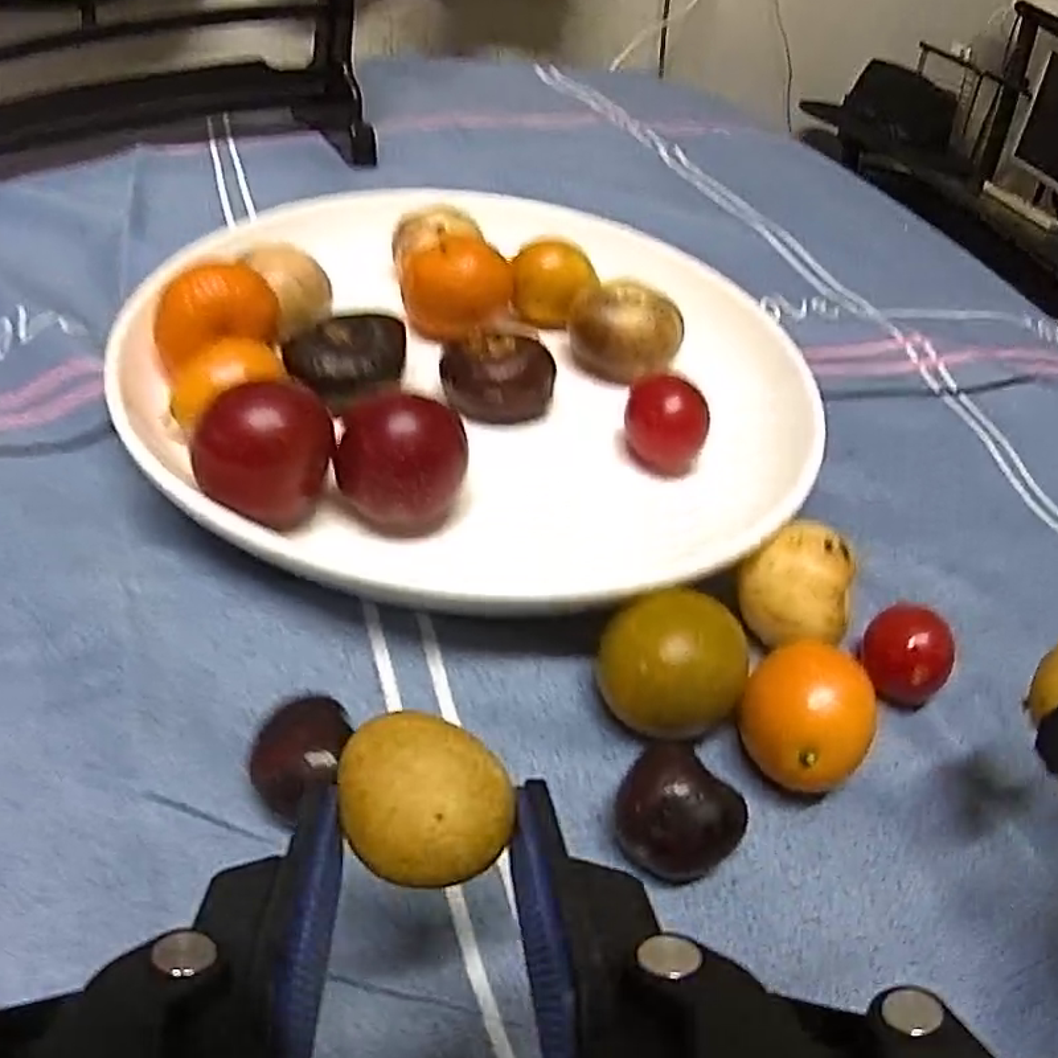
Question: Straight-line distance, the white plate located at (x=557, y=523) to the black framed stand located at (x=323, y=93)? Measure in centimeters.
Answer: about 42.4 centimeters

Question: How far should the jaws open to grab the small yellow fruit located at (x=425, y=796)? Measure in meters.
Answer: about 0.025 meters

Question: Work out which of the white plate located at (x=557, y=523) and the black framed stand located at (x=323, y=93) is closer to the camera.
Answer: the white plate

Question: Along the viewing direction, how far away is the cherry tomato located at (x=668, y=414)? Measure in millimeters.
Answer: about 253 millimeters

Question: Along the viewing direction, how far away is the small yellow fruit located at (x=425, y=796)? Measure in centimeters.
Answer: about 10.8 centimeters

